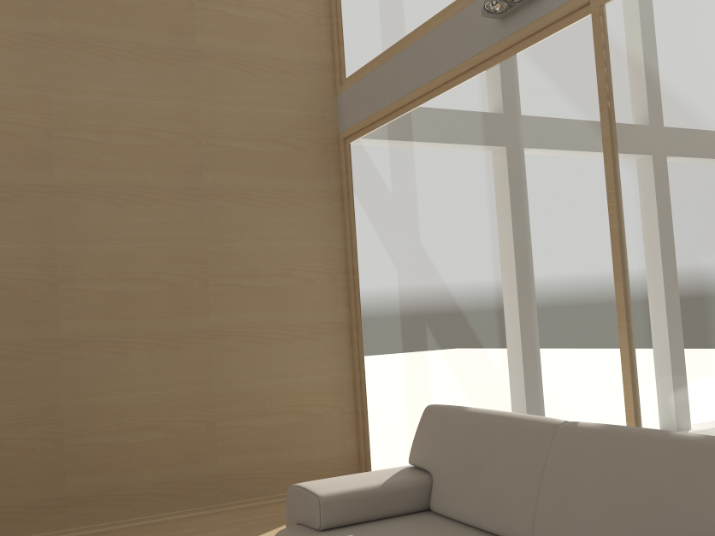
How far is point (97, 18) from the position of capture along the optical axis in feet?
16.7

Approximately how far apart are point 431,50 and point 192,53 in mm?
1775

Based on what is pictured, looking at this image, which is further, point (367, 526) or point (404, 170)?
point (404, 170)

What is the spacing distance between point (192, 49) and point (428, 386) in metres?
2.89

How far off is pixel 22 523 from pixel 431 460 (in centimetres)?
286

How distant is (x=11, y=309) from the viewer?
4.68 meters

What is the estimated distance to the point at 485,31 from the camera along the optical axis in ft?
14.0

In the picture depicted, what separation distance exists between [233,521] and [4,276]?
2130mm

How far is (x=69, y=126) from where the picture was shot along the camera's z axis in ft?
16.3

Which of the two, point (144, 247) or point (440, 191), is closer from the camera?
point (440, 191)

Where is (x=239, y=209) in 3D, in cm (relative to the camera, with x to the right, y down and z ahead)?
(-85, -42, 545)

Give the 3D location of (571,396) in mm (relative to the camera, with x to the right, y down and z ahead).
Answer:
(1051, 630, 3756)

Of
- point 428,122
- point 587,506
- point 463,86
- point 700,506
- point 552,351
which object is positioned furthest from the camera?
point 428,122

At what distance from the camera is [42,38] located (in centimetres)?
492

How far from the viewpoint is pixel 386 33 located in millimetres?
5270

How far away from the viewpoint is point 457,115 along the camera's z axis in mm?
4545

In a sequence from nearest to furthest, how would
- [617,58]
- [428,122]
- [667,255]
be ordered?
[667,255] → [617,58] → [428,122]

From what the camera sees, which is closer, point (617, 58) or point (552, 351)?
point (617, 58)

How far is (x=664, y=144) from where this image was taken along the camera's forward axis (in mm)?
3212

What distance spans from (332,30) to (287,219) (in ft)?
5.13

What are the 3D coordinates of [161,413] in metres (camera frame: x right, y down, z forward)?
(-1.32, 0.98, 5.05)

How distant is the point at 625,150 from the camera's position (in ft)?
11.1

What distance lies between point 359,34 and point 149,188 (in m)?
1.91
